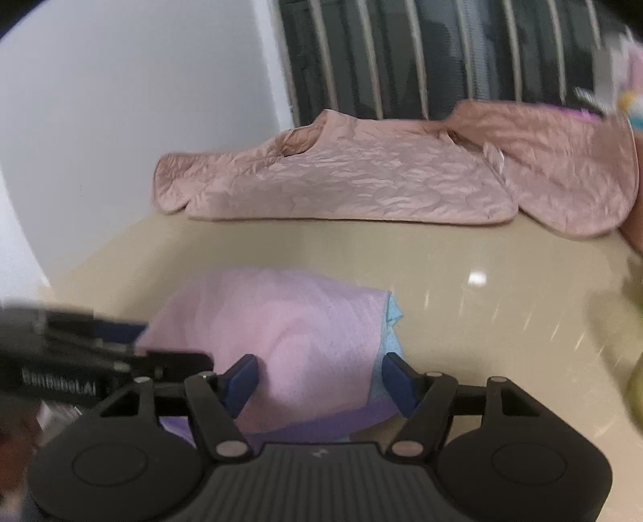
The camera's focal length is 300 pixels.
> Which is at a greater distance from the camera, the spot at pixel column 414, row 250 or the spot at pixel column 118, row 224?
the spot at pixel column 118, row 224
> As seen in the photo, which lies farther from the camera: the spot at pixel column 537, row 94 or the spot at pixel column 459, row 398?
the spot at pixel column 537, row 94
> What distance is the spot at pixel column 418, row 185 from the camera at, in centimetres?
about 38.8 centimetres
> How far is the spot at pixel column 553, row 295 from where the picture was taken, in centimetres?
about 19.0 centimetres
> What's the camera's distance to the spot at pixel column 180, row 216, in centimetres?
about 49.5 centimetres
